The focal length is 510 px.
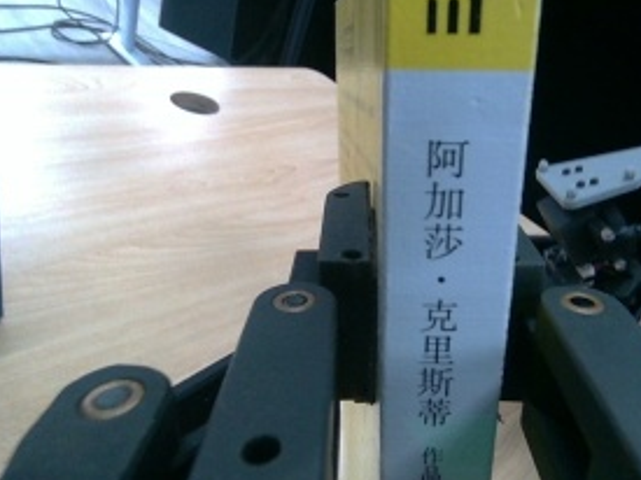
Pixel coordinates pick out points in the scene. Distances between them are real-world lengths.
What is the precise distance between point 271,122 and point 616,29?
94.8cm

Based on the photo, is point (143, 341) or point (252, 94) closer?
point (143, 341)

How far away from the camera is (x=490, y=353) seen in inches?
2.78

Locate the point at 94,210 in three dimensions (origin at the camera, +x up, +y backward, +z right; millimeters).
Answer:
(20, -358, -151)

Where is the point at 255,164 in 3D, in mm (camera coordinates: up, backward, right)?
(70, -473, -58)

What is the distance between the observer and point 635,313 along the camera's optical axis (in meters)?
0.251

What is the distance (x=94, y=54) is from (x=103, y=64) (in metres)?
0.072

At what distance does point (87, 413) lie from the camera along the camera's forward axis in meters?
0.059

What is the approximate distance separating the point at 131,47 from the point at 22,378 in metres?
2.023

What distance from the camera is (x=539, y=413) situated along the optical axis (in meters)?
0.075

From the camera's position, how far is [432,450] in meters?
0.076

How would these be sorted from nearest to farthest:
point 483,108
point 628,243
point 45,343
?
point 483,108 < point 628,243 < point 45,343

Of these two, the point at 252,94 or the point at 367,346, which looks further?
the point at 252,94

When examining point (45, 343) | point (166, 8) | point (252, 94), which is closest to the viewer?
point (45, 343)

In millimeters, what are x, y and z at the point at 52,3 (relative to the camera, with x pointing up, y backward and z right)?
(963, -2149, -1079)

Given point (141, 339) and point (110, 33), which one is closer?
point (141, 339)

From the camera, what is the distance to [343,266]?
82 millimetres

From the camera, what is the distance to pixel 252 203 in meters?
0.420

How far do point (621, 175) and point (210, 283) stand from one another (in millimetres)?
253

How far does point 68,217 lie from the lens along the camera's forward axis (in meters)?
0.346

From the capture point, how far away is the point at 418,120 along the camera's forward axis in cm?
6.2

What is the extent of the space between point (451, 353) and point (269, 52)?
194.6cm

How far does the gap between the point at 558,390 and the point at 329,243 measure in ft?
0.142
